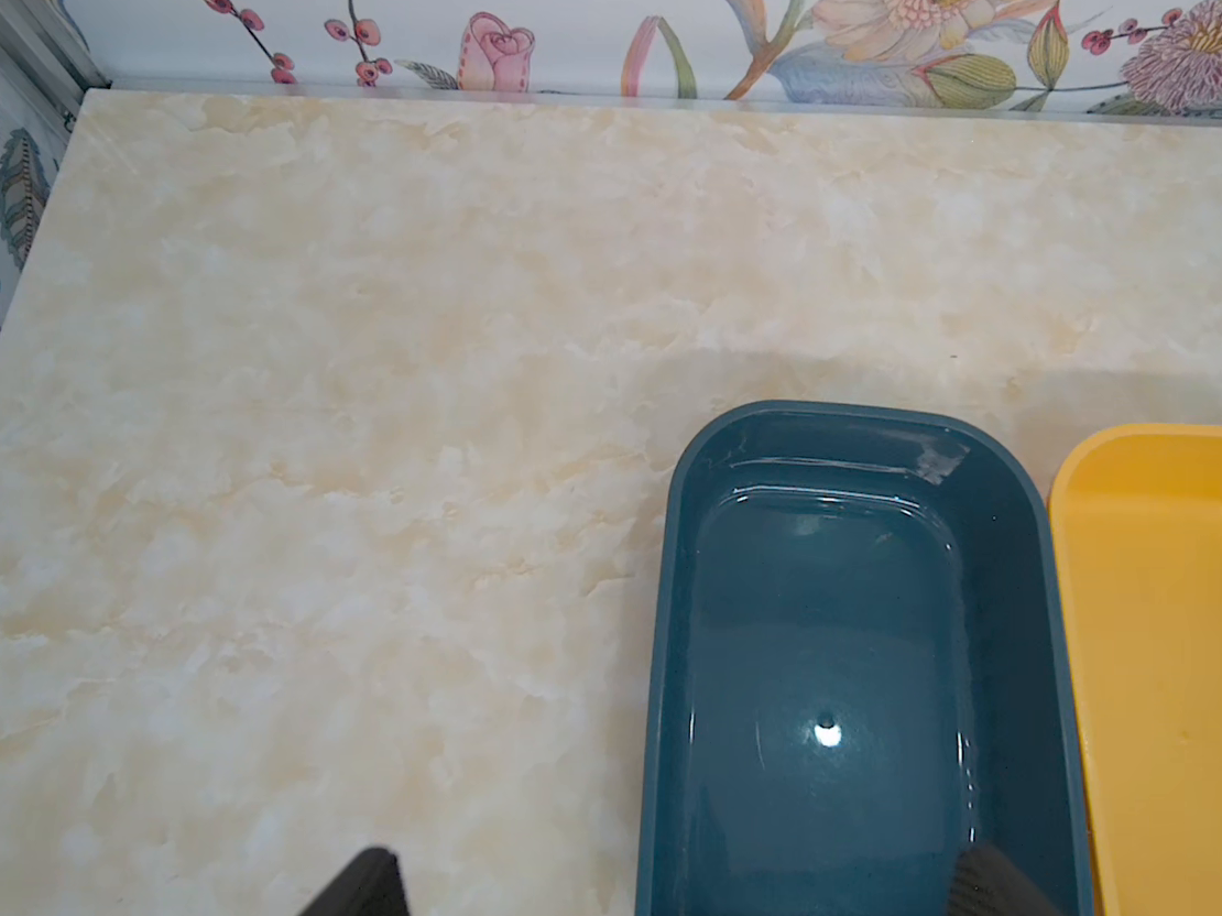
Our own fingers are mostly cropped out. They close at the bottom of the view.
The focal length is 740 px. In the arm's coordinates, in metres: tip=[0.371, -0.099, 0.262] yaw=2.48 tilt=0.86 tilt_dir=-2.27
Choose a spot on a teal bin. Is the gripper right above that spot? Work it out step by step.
Teal bin: pixel (658, 743)
Going straight down, the gripper lands at: (658, 836)
Offset right in the image: about -0.001 m
Offset up in the image: about 0.030 m
Image right, in the arm's axes = (cos(yaw), sin(yaw)) = (cos(2.48), sin(2.48)) = (-0.789, 0.614)
Image up, in the arm's axes = (-sin(yaw), cos(yaw)) = (-0.614, -0.789)
Move = offset right * image right + offset up * image up = -0.001 * (-0.789, 0.614) + 0.030 * (-0.614, -0.789) = (-0.018, -0.024) m
Target = tip + move = (0.371, -0.099) + (-0.018, -0.024) = (0.353, -0.123) m
Length of the move = sqrt((-0.018)^2 + (-0.024)^2) = 0.030 m
Lined up (within 0.02 m)? 0.030 >= 0.02, so no
